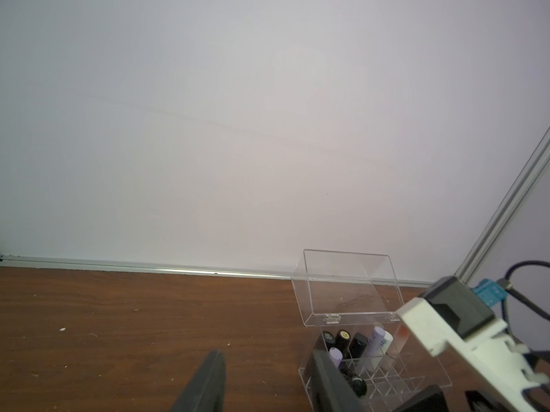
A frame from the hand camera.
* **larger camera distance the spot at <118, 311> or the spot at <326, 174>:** The spot at <326, 174>
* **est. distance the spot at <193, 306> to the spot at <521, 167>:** 85.1 cm
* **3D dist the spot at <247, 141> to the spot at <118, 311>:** 35.7 cm
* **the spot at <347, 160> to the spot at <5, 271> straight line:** 67.1 cm
